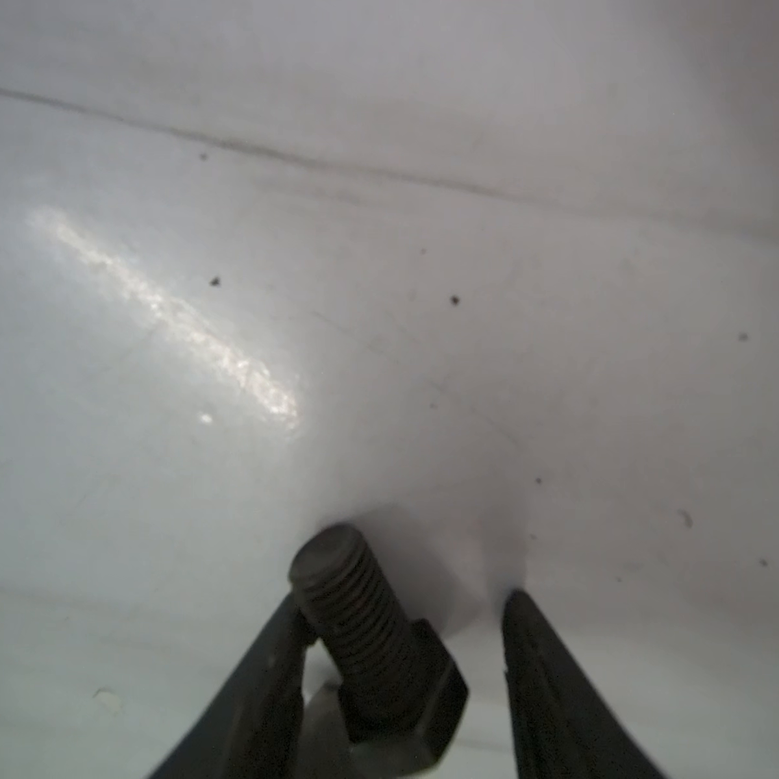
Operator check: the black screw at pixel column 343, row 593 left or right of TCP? Left.
